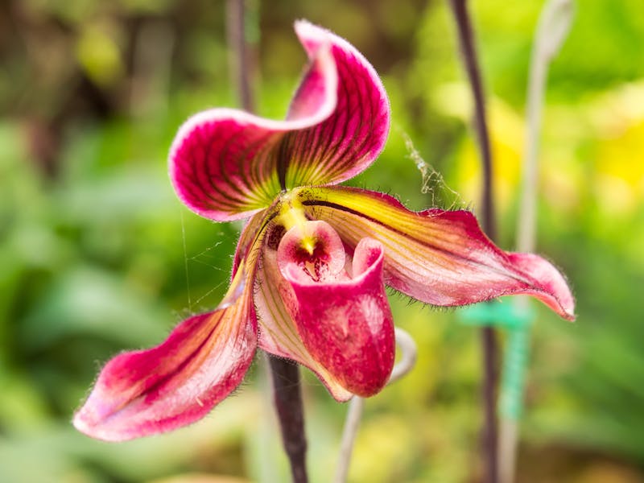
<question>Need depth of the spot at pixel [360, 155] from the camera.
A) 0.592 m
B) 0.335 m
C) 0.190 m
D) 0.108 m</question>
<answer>C</answer>
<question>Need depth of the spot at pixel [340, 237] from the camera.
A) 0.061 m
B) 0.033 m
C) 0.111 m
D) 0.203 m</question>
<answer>D</answer>
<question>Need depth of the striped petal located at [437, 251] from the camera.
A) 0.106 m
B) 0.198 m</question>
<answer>B</answer>
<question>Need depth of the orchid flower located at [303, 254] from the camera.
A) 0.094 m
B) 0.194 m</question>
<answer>B</answer>
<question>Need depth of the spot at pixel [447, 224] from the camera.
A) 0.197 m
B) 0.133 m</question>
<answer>A</answer>
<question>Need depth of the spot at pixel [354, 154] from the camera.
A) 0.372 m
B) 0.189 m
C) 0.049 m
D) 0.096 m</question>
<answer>B</answer>
